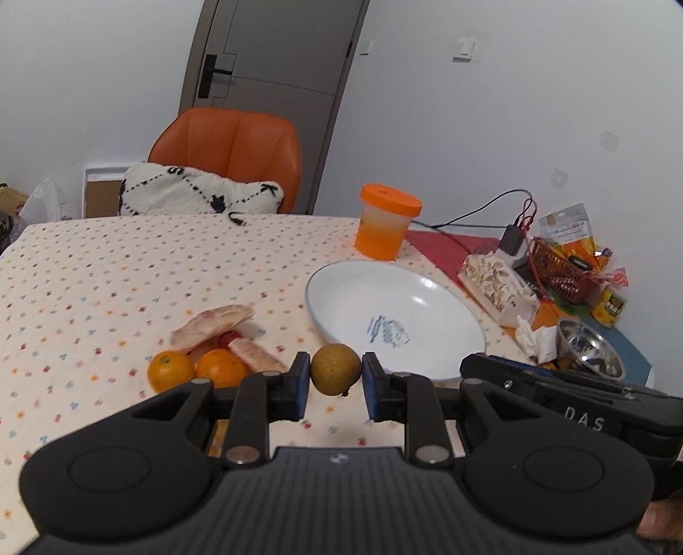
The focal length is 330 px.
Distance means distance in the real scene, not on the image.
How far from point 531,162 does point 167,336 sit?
39.25 inches

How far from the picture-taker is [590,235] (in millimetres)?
630

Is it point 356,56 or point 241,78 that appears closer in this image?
point 241,78

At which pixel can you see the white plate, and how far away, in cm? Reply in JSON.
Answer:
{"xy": [363, 293], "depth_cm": 39.6}

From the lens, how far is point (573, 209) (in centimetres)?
65.7

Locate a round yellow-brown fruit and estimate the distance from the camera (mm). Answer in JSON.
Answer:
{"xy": [336, 367], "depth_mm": 136}

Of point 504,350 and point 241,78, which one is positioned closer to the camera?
point 504,350

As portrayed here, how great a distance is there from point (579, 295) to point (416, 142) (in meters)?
0.881

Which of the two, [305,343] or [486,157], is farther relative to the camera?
[486,157]

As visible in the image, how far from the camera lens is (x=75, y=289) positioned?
0.269 metres

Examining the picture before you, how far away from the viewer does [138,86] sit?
1114 mm

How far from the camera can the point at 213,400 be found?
90 millimetres

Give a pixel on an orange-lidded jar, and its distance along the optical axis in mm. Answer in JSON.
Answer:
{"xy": [387, 221], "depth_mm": 491}

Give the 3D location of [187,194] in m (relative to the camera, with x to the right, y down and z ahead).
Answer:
(-0.402, -0.219, 0.762)

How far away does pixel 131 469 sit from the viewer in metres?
0.045

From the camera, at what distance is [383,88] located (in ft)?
4.433

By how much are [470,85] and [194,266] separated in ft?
3.598

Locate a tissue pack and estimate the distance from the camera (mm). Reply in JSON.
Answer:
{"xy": [498, 284], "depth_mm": 445}

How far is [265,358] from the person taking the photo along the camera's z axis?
24.7 centimetres

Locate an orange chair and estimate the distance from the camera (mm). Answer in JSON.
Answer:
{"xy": [228, 149], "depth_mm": 884}

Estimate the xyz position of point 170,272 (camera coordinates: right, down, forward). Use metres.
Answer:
(-0.204, -0.007, 0.349)

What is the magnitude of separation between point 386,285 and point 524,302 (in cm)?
22.1
